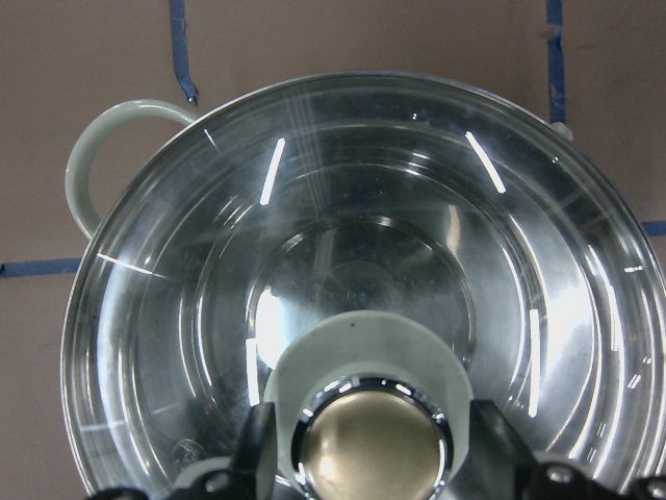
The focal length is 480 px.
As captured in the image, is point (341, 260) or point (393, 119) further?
point (341, 260)

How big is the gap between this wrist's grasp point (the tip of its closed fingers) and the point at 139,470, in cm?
11.2

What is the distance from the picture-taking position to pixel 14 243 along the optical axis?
32.6 centimetres

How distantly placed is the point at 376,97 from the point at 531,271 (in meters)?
0.117

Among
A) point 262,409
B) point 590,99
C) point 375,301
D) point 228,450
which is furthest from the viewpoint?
point 590,99

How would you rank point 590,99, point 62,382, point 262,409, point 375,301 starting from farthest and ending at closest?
point 590,99 > point 375,301 > point 62,382 > point 262,409

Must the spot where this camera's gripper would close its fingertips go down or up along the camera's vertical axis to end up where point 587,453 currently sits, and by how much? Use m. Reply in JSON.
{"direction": "down", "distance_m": 0.028}

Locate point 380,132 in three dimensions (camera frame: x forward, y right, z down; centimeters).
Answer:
(20.3, 1.7, -4.8)

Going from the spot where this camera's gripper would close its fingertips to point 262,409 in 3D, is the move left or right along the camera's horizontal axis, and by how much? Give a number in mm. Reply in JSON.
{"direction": "left", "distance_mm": 34}

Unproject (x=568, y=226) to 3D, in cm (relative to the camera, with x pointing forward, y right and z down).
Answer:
(20.2, 9.6, -0.8)

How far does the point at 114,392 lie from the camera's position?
20.3 centimetres

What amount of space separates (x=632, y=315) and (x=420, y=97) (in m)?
0.120

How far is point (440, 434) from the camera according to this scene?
13.4cm

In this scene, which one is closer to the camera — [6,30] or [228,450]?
[228,450]

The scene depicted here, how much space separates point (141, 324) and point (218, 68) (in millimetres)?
182

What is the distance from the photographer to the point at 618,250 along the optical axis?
0.189 metres

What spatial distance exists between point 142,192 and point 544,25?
0.267 metres

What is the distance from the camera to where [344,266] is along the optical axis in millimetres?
274

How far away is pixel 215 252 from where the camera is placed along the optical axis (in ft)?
0.779

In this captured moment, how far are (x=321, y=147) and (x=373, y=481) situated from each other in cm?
13.4

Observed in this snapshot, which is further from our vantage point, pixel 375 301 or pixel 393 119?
pixel 375 301

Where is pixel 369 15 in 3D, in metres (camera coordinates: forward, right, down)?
(0.308, 0.020, -0.149)

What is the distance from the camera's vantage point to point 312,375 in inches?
5.99

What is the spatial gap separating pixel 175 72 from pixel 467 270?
0.736 ft

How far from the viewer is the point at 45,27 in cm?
31.5

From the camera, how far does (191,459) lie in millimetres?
225

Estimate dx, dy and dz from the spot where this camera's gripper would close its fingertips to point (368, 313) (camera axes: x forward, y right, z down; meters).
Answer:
(0.001, -0.001, -0.038)
